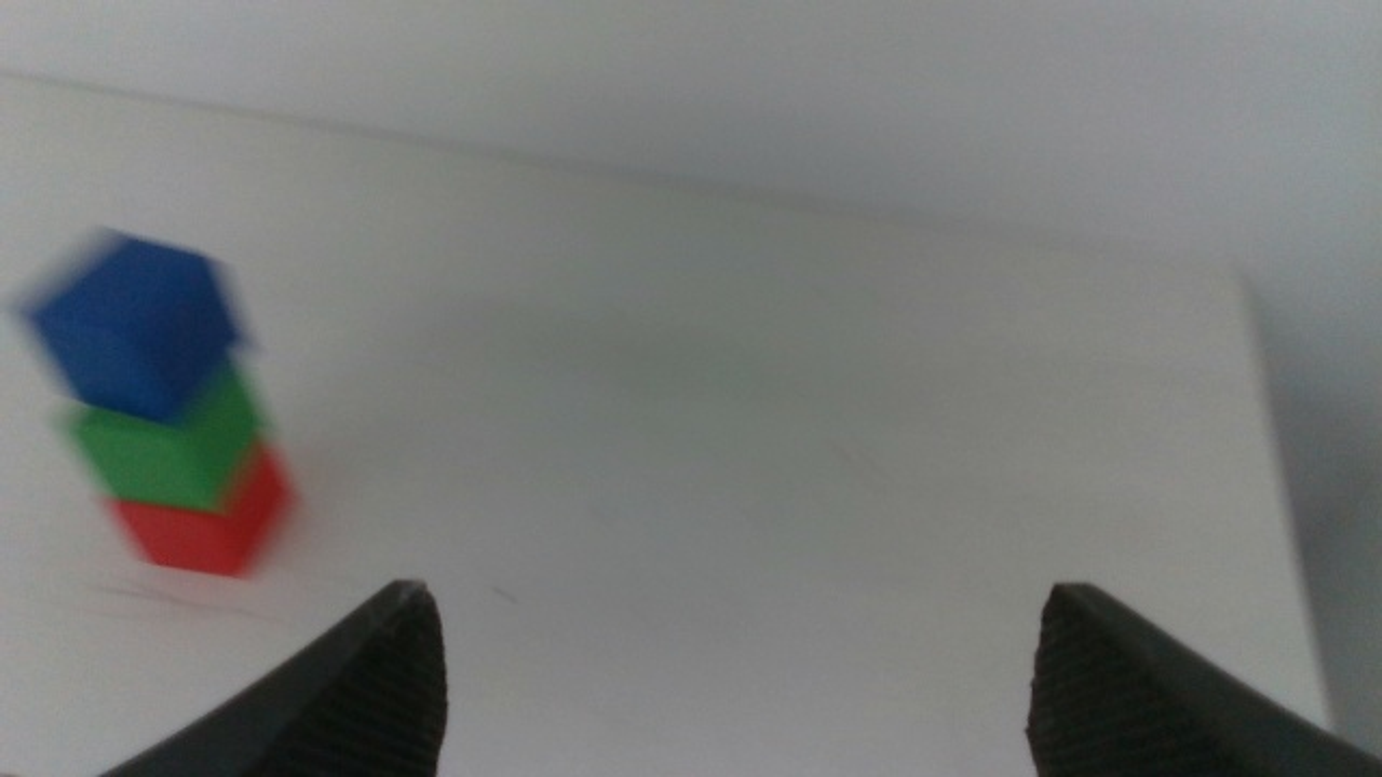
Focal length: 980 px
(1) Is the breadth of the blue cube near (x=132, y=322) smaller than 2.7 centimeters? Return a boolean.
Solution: false
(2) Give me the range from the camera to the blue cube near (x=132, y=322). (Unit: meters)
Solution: Approximately 0.348 meters.
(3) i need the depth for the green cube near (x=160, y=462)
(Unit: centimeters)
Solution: The camera is 38.9 centimeters from the green cube near (x=160, y=462).
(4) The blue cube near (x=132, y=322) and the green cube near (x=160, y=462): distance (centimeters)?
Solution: About 6.8 centimeters, straight-line.
